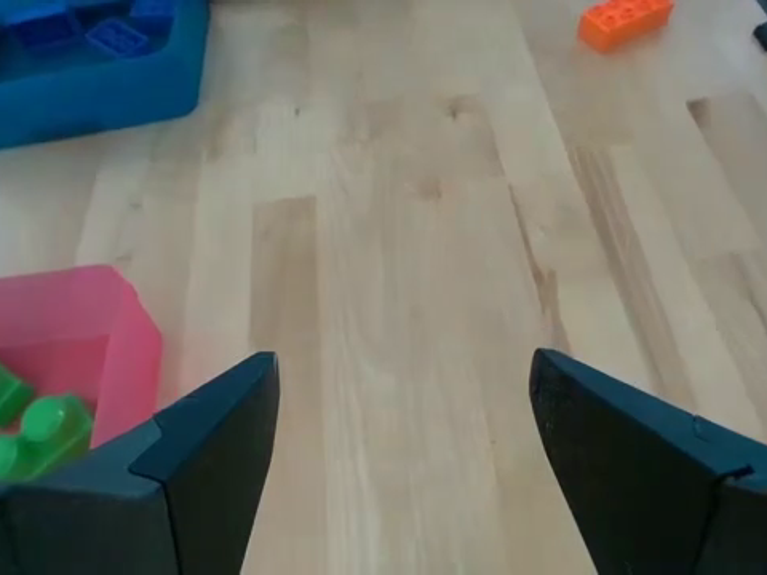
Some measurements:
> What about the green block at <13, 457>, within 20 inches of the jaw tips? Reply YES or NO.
YES
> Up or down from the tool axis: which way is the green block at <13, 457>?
down
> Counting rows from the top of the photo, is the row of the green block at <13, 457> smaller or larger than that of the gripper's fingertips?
larger
